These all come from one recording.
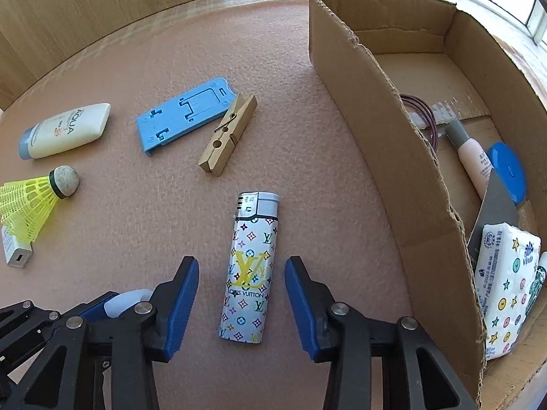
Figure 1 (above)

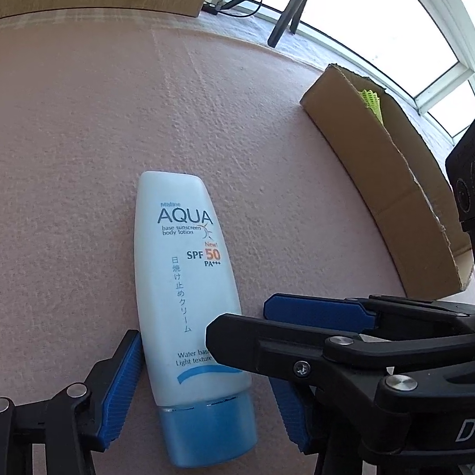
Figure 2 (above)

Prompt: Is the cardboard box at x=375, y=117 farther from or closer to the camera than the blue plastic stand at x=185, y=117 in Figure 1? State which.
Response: closer

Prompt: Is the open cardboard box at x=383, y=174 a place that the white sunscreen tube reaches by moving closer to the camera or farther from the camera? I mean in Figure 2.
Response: farther

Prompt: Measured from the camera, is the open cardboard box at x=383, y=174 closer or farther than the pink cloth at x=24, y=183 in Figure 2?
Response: farther

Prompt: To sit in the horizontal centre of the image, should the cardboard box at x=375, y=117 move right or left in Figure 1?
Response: left

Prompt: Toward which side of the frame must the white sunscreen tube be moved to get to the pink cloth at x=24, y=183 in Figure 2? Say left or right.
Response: left

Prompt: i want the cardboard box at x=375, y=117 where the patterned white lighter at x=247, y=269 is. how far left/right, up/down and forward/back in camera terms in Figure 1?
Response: 6cm left / 7cm down / 2cm forward

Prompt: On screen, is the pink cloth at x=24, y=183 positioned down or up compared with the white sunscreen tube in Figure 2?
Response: up

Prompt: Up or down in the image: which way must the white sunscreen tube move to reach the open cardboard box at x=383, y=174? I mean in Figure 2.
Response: up

